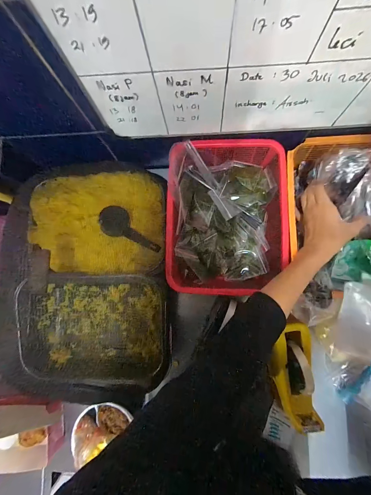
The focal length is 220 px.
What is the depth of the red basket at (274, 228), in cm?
45.0
